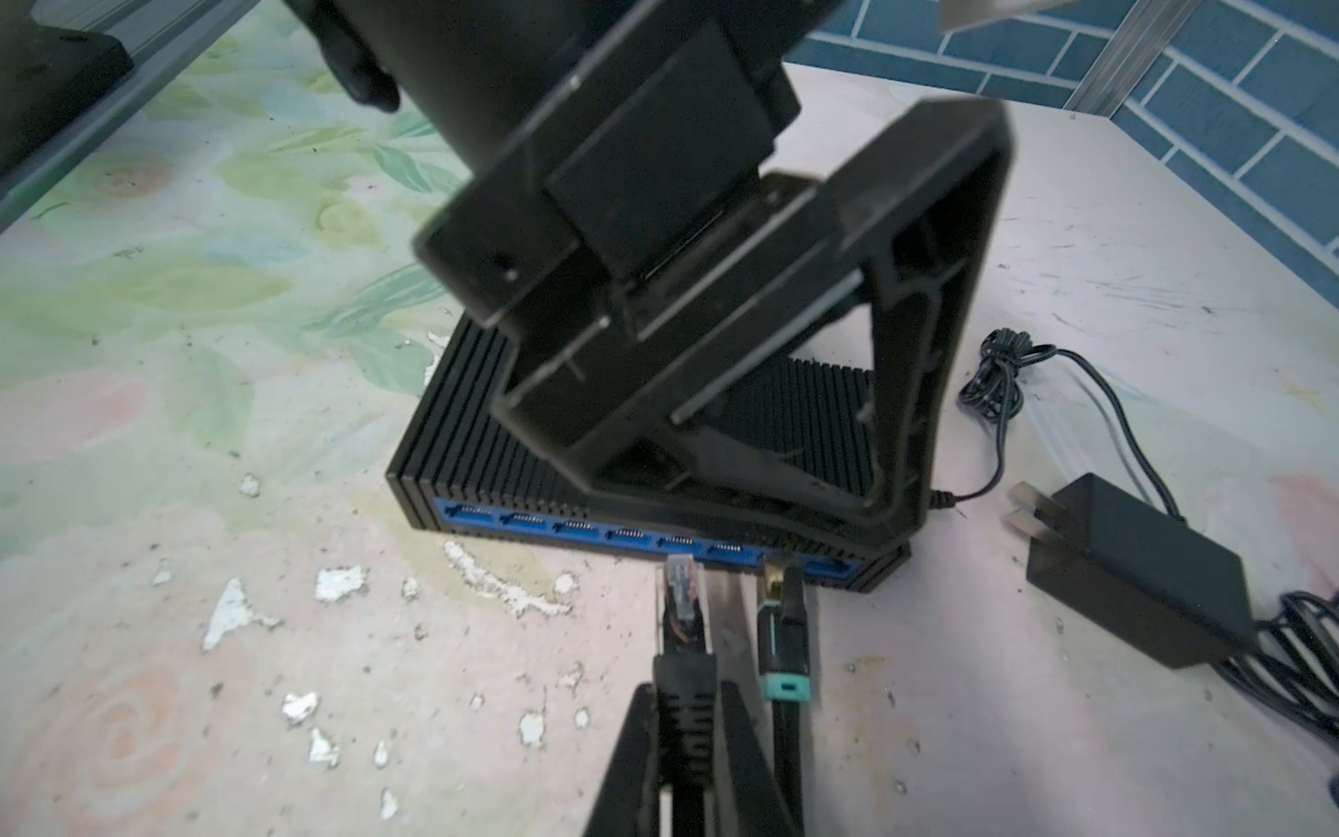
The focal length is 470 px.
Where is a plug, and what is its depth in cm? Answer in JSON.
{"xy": [1118, 559], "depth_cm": 14.3}
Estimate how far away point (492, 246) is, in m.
0.061
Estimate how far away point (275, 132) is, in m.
0.231
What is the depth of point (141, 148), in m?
0.208
